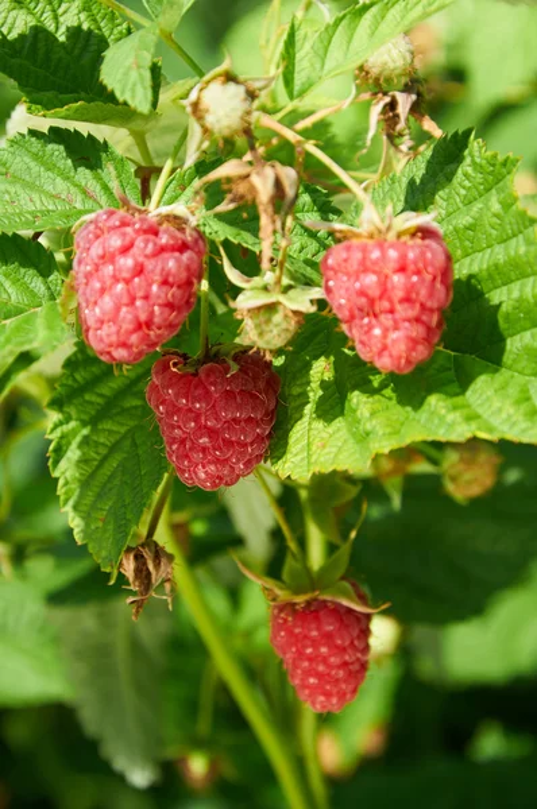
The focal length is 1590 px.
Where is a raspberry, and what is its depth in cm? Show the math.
Location: (134, 282)
Edges: (116, 362), (149, 217)
Apparent size = √((149 − 116)² + (362 − 217)²) = 149 px
Actual size ≈ 2.1 cm
Distance from the camera = focal length × actual size ÷ apparent size = 1590 × 2.1 ÷ 149 = 22.4 cm
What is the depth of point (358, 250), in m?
0.22
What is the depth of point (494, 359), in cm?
23.2
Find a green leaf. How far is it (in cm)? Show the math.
Location: (103, 453)
Edges: (95, 356), (111, 569)
Apparent size = √((111 − 95)² + (569 − 356)²) = 214 px
Actual size ≈ 3.3 cm
Distance from the camera = focal length × actual size ÷ apparent size = 1590 × 3.3 ÷ 214 = 24.5 cm
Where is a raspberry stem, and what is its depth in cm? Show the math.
Location: (316, 154)
Edges: (261, 113), (369, 197)
Apparent size = √((369 − 261)² + (197 − 113)²) = 137 px
Actual size ≈ 1.9 cm
Distance from the camera = focal length × actual size ÷ apparent size = 1590 × 1.9 ÷ 137 = 22.1 cm
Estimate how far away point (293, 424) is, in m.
0.24
